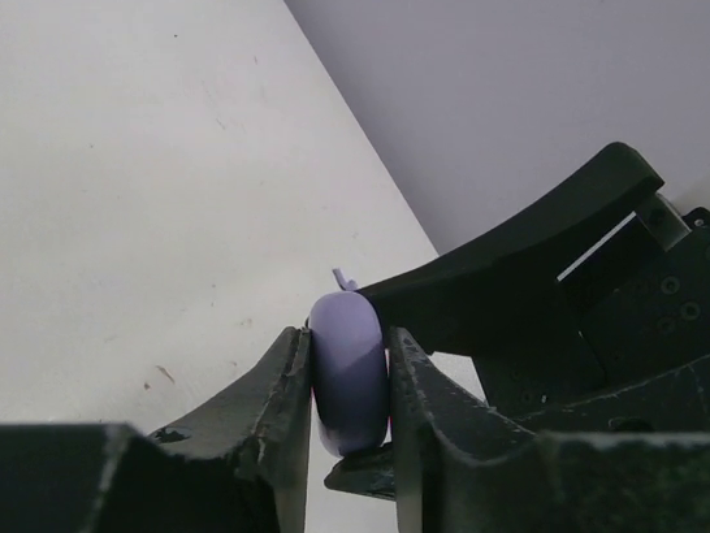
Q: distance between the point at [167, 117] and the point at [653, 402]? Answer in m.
0.43 metres
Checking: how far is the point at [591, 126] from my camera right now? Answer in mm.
656 millimetres
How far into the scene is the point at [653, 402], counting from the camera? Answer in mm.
126 millimetres
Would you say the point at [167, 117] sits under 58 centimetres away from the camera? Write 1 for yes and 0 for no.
1
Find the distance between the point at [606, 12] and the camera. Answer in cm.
62 centimetres
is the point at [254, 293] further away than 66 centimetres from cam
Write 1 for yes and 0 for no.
0
